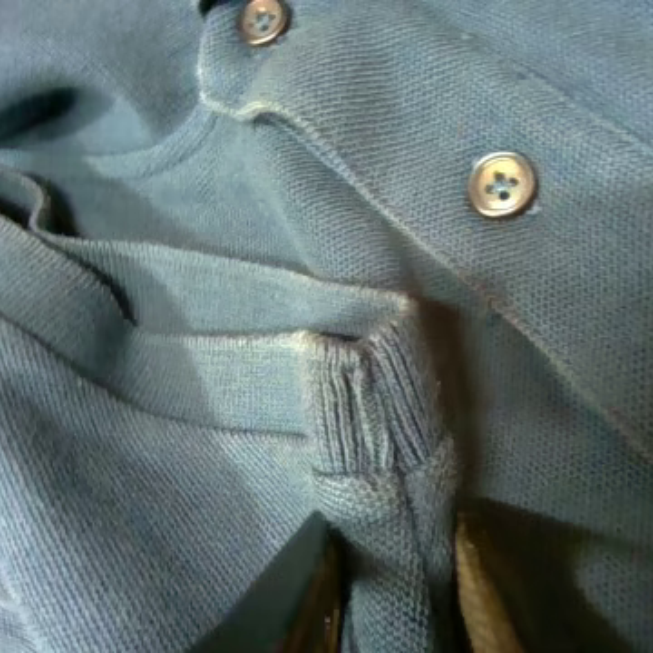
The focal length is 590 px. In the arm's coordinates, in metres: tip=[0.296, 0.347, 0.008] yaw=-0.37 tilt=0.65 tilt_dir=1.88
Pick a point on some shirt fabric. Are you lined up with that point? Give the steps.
Shirt fabric: at (251, 341)
Spot straight below the gripper: (392, 539)
Error right in the image ≈ -0.033 m
Error up in the image ≈ 0.032 m
Image right, in the arm's axes = (cos(yaw), sin(yaw)) = (cos(-0.37), sin(-0.37)) = (0.932, -0.362)
Image up, in the arm's axes = (-sin(yaw), cos(yaw)) = (0.362, 0.932)
Move = error right × image right + error up × image up = -0.033 × (0.932, -0.362) + 0.032 × (0.362, 0.932) = (-0.019, 0.042) m
New position = tip + move = (0.296, 0.347) + (-0.019, 0.042) = (0.277, 0.389) m
Distance to move = √((-0.019)² + 0.042²) = 0.046 m
Lined up (within 0.02 m)? 0.046 ≥ 0.02, so no
